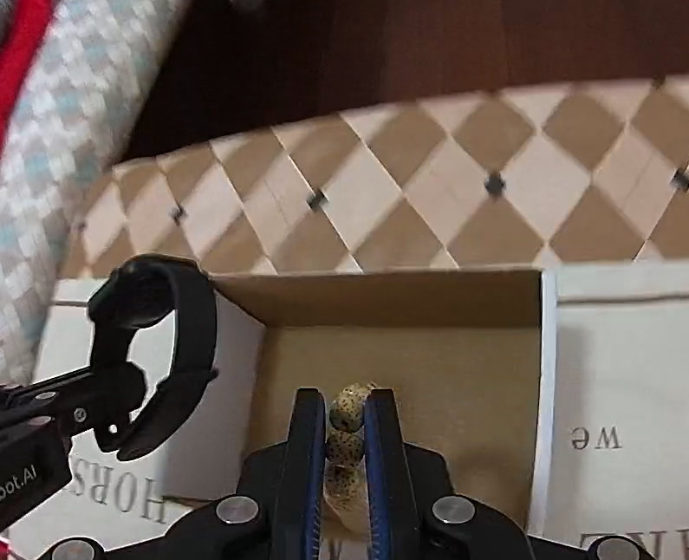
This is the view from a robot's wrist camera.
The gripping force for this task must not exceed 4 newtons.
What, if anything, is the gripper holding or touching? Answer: The gripper is holding a string of speckled, tan beads.
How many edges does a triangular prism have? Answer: Nine edges
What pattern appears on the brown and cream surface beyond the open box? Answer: A diamond pattern
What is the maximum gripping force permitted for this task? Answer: The maximum permitted gripping force is 4 newtons.
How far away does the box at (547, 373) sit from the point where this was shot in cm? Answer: approximately 20.1 cm
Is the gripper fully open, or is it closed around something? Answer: Closed around something
